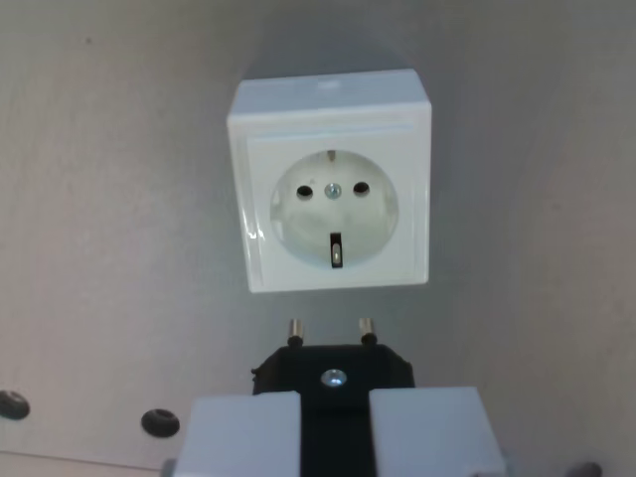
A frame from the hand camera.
Depth-wise, of point [450, 29] and point [254, 415], the nearer is point [254, 415].
The image puts point [101, 391] at a depth of 28 centimetres.
The image puts point [288, 119] at a depth of 18 centimetres.
